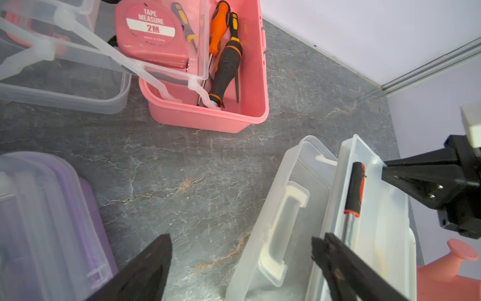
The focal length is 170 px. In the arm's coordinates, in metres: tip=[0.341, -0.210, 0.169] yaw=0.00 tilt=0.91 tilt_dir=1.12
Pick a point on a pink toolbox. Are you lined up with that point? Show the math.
Pink toolbox: pixel (208, 117)
Where the gripper would land if lowered straight down: (185, 223)
Offset right in the image ≈ 0.003 m
Offset up in the image ≈ 0.119 m
Image right, in the arm's axes = (cos(yaw), sin(yaw)) = (cos(0.00), sin(0.00)) = (1.000, 0.000)
Image up, in the arm's axes = (-sin(yaw), cos(yaw)) = (0.000, 1.000)
Move = offset right × image right + offset up × image up = 0.003 × (1.000, 0.000) + 0.119 × (0.000, 1.000) = (0.003, 0.119) m
Goal = tip + move = (0.341, -0.210) + (0.003, 0.119) = (0.344, -0.091) m
Distance to move = √(0.003² + 0.119²) = 0.119 m
Lined up (within 0.02 m)? 0.119 ≥ 0.02, so no
